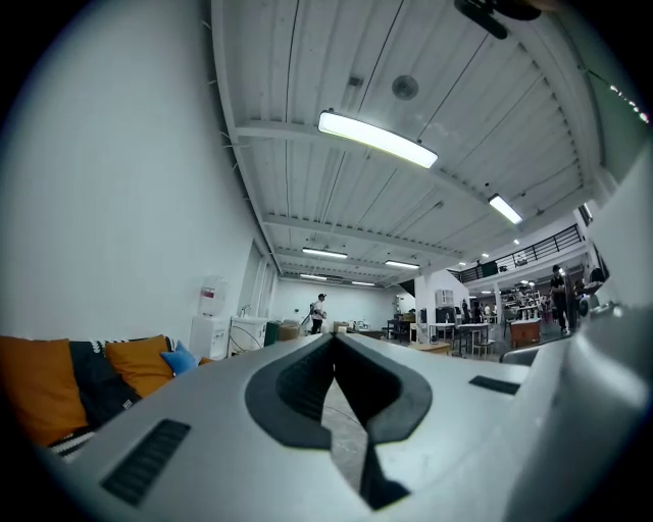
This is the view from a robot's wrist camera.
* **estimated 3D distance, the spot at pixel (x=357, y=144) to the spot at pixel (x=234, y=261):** 2.42 meters
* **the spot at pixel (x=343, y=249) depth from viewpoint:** 4.35 meters
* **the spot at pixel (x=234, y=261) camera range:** 2.29 meters
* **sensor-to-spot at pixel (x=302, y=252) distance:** 4.64 meters
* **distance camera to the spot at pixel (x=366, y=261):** 5.01 meters
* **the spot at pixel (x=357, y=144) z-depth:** 1.36 meters
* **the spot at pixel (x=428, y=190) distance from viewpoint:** 2.03 meters
